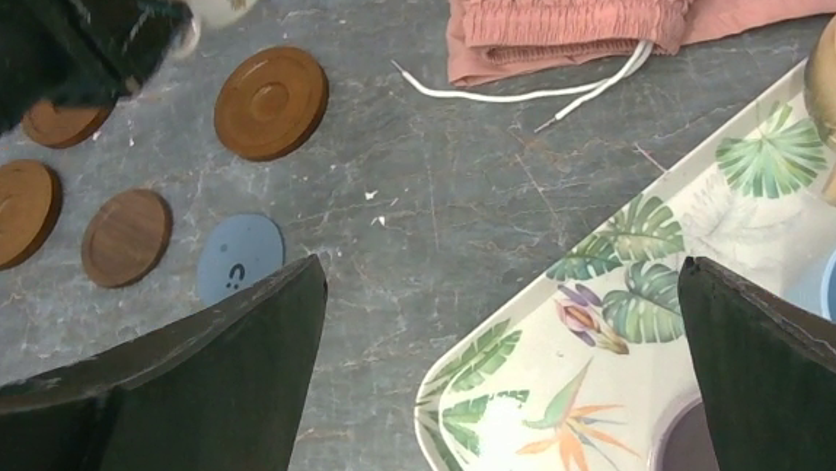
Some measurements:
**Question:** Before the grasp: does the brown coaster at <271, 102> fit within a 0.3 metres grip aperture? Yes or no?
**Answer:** Yes

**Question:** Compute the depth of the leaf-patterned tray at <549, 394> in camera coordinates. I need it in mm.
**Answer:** 409

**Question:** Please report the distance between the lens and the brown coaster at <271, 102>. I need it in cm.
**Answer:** 55.4

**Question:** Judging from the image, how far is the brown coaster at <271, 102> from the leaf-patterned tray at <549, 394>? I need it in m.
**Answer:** 0.348

